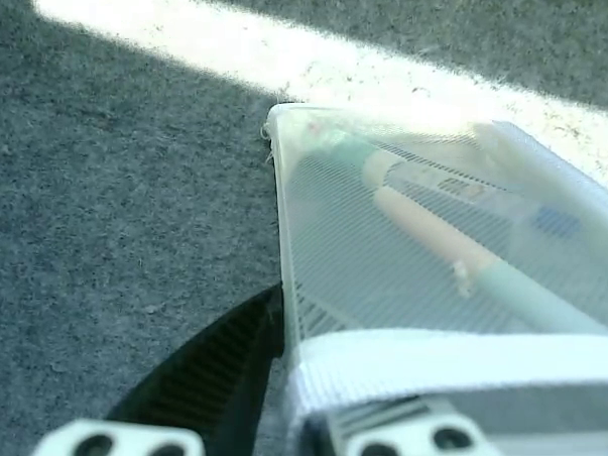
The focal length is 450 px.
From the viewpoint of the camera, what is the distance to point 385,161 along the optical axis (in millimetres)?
281

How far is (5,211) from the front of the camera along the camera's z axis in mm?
305

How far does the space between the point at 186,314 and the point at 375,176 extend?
159mm

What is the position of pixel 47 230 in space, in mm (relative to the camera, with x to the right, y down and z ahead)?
(-173, 2, 307)

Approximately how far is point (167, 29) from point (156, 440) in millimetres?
302

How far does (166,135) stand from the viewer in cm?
31.3

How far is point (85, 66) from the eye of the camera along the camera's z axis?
308 mm

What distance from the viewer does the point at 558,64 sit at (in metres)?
0.33

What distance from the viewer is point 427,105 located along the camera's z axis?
0.33 meters

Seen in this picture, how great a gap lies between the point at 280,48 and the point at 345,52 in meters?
0.04

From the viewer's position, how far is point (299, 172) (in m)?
0.27

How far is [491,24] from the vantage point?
1.061 feet

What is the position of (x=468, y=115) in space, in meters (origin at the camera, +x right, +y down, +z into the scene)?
(0.117, -0.080, 0.328)

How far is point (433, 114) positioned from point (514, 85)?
0.203ft

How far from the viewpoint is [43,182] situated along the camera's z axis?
0.31 meters

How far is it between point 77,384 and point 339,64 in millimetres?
286

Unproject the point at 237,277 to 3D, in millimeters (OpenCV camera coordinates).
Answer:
(-47, 35, 317)

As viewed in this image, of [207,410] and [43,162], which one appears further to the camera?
[43,162]

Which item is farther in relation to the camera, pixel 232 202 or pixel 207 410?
pixel 232 202
